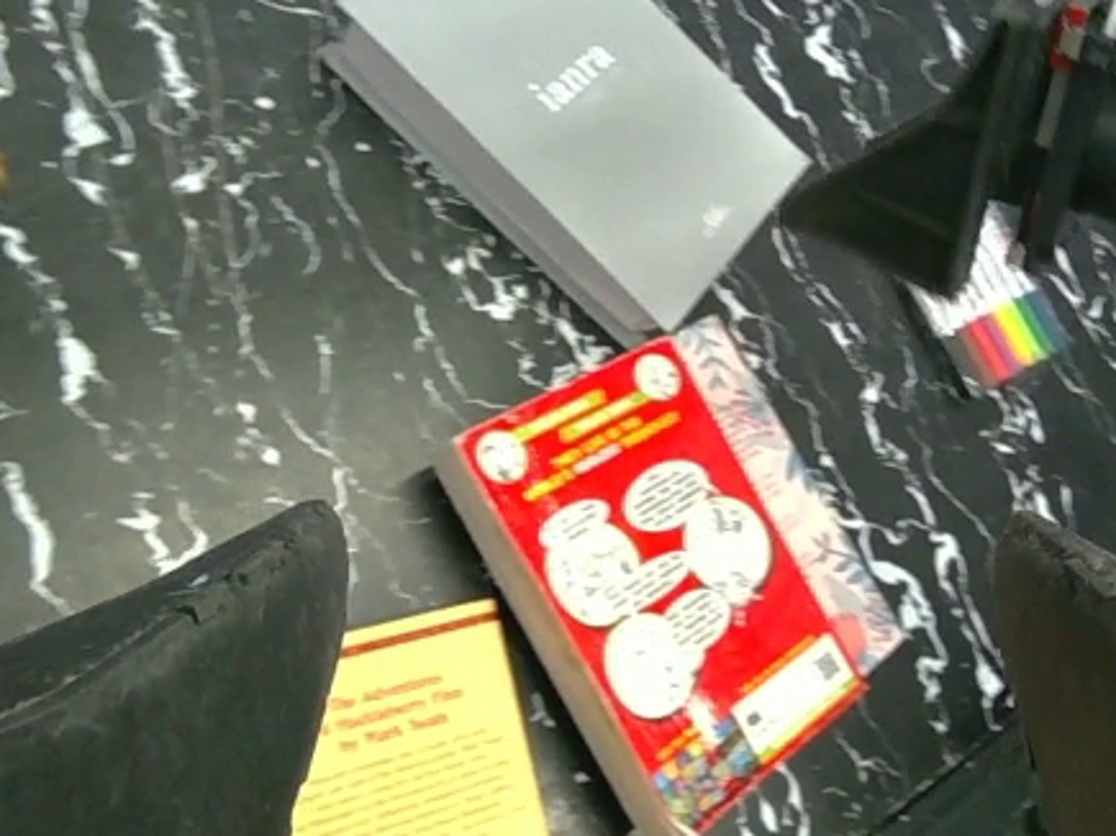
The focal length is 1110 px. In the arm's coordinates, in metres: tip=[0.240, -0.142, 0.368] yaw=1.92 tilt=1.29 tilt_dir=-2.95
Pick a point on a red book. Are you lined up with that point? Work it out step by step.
Red book: pixel (676, 565)
Going straight down, the gripper lands at: (239, 704)
Gap right in the picture ~ 0.172 m
Gap up in the picture ~ 0.066 m
Picture right, in the arm's axes = (cos(yaw), sin(yaw)) = (cos(1.92), sin(1.92)) = (-0.342, 0.940)
Picture up, in the arm's axes = (-sin(yaw), cos(yaw)) = (-0.940, -0.342)
Move = gap right * picture right + gap up * picture up = 0.172 * (-0.342, 0.940) + 0.066 * (-0.940, -0.342) = (-0.121, 0.139) m
Goal = tip + move = (0.240, -0.142) + (-0.121, 0.139) = (0.119, -0.003) m
Distance to move = sqrt((-0.121)**2 + 0.139**2) = 0.184 m
Lined up (within 0.02 m)? 0.184 >= 0.02, so no
